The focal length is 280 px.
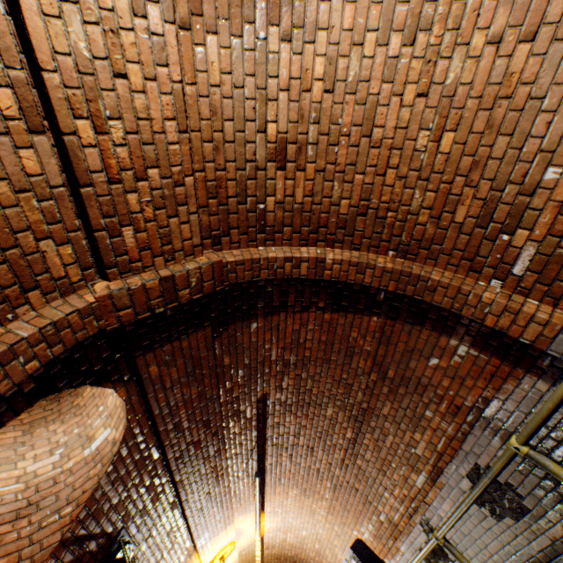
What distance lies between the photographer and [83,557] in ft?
9.51

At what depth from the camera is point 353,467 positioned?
4938 mm

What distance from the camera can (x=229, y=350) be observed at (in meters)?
3.64

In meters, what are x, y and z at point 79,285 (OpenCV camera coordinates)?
(-1.57, 0.03, 2.19)

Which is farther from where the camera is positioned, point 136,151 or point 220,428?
point 220,428

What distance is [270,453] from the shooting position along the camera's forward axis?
17.2 feet

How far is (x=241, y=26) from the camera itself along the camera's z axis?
2.06m

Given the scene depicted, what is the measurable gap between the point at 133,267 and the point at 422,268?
2.64m

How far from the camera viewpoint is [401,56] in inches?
85.0

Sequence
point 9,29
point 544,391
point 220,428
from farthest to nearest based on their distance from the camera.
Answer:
point 220,428 → point 544,391 → point 9,29

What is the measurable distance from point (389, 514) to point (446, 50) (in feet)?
20.6

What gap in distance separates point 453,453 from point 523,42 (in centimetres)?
402

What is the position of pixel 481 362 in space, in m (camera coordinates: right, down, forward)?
(2.01, 0.82, 2.82)

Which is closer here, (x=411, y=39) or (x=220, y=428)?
(x=411, y=39)

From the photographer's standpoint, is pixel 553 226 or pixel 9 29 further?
pixel 553 226

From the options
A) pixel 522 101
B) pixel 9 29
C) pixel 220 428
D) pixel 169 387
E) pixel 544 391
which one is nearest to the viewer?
pixel 9 29

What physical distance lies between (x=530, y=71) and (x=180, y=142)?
2494 mm

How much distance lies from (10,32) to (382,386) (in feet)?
14.9

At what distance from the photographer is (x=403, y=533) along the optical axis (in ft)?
15.3

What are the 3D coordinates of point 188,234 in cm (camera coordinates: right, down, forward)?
(-83, -42, 252)

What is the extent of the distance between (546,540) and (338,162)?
4.40 meters

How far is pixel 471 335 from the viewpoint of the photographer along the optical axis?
9.20ft

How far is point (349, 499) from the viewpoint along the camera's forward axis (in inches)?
214
